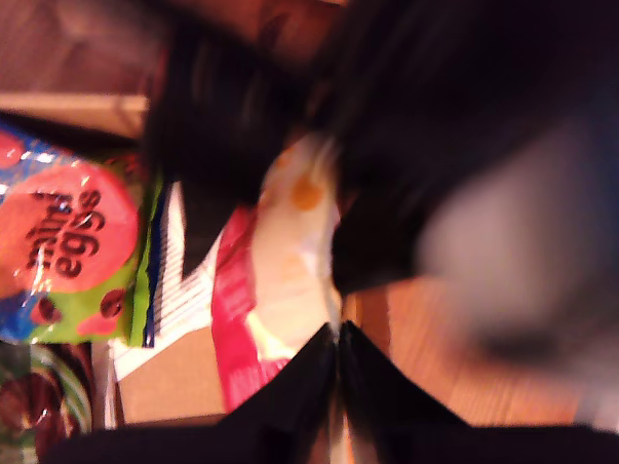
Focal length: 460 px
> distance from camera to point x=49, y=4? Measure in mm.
248
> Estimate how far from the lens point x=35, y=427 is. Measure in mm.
209
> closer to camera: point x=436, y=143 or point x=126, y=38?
point x=436, y=143
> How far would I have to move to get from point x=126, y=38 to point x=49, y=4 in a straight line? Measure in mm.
41
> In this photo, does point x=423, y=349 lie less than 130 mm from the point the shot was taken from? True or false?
False.
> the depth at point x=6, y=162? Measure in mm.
184
